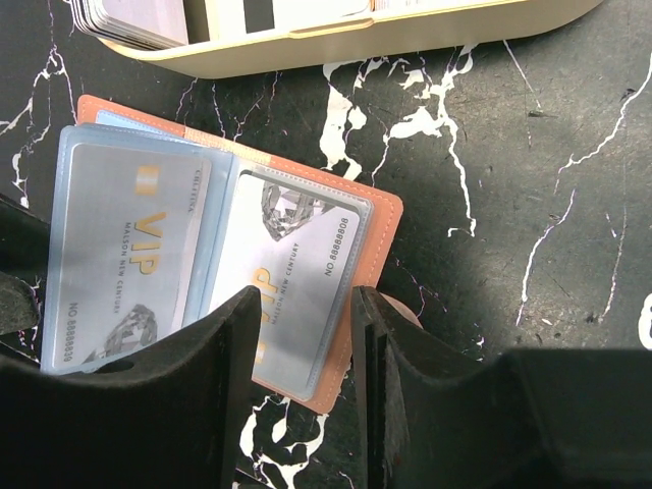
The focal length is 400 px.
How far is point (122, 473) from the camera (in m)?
0.05
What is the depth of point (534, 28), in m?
0.12
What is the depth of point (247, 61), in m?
0.14
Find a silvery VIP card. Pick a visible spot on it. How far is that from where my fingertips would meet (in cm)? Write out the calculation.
Where the fingertips would meet: pixel (304, 293), depth ≈ 14.9 cm
Silvery VIP card: pixel (292, 238), depth ≈ 16.5 cm
Forward = object depth - fingertip depth = 16.5 - 14.9 = 1.6 cm
Right of the fingertips ≈ -0.6 cm
Down from the fingertips ≈ -2.1 cm
Total distance = √(forward² + right² + down²) = √(1.6² + (-0.6)² + (-2.1)²) = 2.7 cm
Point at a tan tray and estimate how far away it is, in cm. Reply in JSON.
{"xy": [458, 22], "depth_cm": 11.3}
